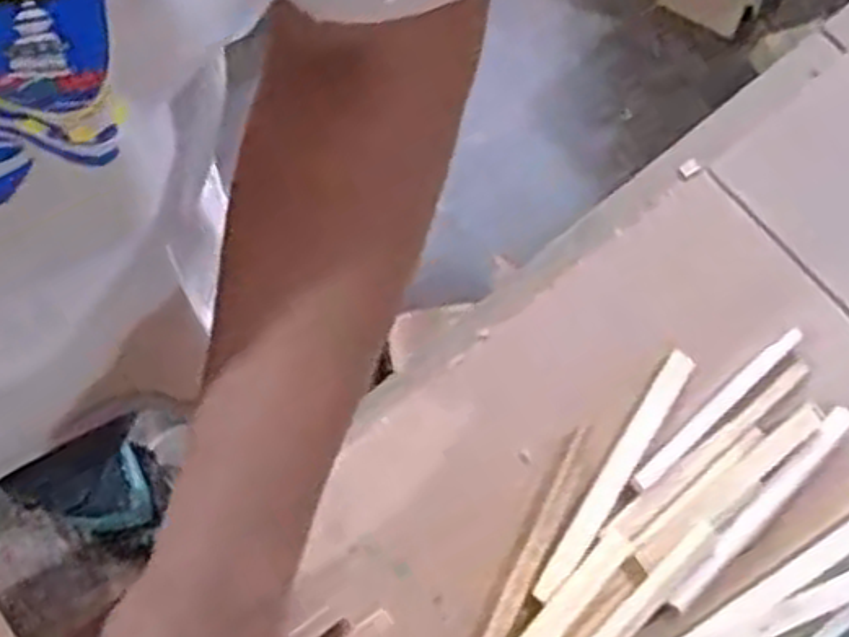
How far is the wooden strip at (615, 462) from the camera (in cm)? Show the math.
Endpoints: (685, 353), (541, 603)
Real size ~ 16.0 cm
Size in the image = sqrt((685 - 541)**2 + (603 - 353)**2) = 289 px
Focal length ~ 1100 px
Depth = focal length * real size / size in the image = 1100 * 16.0 / 289 = 60.9 cm
